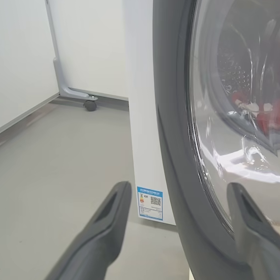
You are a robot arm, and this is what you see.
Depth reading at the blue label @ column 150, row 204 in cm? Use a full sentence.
The blue label @ column 150, row 204 lies at roughly 58.2 cm from the camera.
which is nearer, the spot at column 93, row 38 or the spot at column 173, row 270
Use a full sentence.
Measured from the camera, the closer of the spot at column 93, row 38 and the spot at column 173, row 270 is the spot at column 173, row 270.
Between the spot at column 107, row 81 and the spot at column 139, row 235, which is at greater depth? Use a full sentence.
Between the spot at column 107, row 81 and the spot at column 139, row 235, the more distant from the lens is the spot at column 107, row 81.
